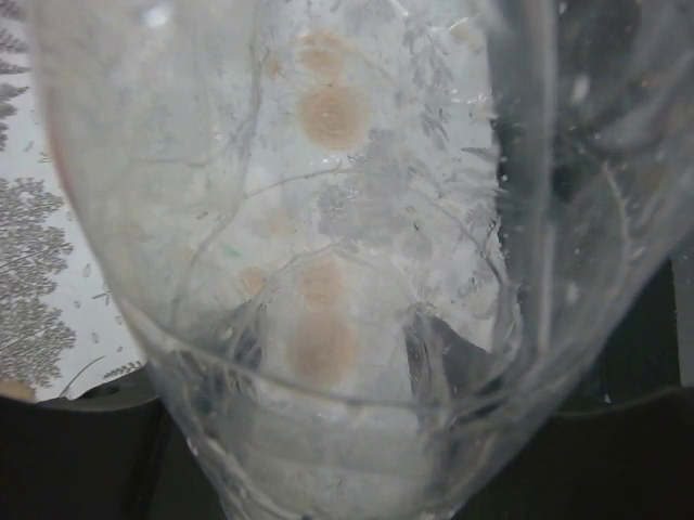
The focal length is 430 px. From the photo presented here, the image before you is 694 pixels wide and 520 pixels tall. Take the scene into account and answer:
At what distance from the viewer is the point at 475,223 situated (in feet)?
0.88

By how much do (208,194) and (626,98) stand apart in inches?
11.76

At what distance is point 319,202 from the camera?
0.26 metres

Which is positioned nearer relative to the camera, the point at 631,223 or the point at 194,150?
the point at 194,150

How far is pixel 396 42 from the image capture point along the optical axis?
29.1 centimetres

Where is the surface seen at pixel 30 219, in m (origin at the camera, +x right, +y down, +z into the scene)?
(-0.174, -0.025, 0.237)

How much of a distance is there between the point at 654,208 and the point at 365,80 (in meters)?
0.22

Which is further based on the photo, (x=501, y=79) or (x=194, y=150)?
(x=501, y=79)

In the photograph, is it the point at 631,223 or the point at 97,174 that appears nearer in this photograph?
the point at 97,174

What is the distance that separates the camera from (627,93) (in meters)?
0.30

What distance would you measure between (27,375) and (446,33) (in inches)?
13.36

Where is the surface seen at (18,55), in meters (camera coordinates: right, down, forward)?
(-0.187, -0.122, 0.247)

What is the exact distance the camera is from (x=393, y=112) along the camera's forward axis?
27.9 cm

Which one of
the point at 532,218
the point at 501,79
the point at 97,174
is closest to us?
the point at 97,174

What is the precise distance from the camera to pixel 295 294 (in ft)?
0.81

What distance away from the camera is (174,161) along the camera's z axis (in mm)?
258

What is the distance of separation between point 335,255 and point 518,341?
0.12 meters

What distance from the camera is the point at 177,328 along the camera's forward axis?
9.33 inches

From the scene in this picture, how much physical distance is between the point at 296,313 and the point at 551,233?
173 mm

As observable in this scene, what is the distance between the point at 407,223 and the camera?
26.2 cm

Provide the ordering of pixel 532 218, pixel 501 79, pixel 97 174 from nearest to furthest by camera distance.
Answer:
pixel 97 174, pixel 532 218, pixel 501 79

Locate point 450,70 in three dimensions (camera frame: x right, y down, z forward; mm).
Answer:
(78, -134, 293)

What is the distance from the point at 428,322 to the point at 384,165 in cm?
10.1
